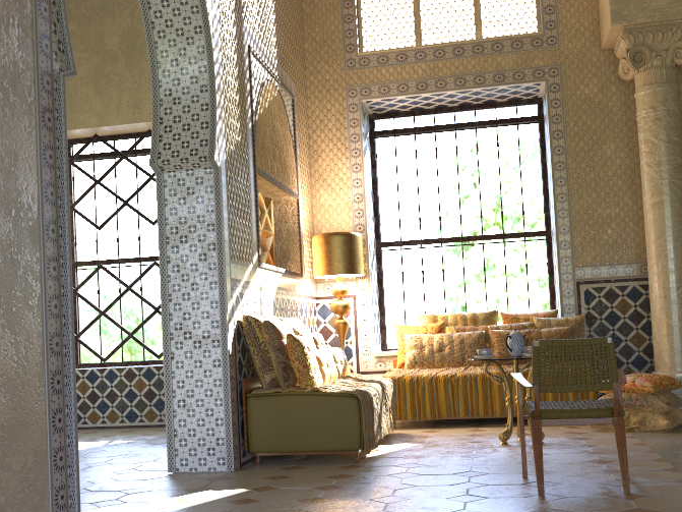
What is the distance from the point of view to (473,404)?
1222 centimetres

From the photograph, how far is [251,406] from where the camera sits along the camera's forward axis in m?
9.38

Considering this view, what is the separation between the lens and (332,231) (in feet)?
46.3

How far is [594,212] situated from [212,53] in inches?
265

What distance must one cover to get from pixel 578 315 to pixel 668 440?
3.62 metres

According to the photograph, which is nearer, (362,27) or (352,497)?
(352,497)

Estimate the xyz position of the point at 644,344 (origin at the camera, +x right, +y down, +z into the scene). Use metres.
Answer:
(4.41, 1.29, 13.20)

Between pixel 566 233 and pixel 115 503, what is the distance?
8353 mm

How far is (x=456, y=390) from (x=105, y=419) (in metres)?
5.93

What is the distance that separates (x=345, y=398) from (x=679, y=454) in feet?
10.9

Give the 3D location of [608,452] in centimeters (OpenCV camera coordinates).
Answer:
(272, 200, 920)

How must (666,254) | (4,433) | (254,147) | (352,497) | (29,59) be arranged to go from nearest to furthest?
(4,433), (29,59), (352,497), (254,147), (666,254)

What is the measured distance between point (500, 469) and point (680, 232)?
556 cm

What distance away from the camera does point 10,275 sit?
5.08 m

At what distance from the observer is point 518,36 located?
13.8m

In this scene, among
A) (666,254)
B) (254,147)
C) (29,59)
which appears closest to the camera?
(29,59)

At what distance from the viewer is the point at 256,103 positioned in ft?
36.3

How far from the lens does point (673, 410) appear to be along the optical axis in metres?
11.1

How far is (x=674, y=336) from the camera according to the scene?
12269 millimetres

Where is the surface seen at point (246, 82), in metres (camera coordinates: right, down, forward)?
(-1.12, -2.03, 10.65)

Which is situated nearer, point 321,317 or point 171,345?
point 171,345

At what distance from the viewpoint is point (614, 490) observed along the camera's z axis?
712 cm

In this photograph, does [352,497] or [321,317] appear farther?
[321,317]
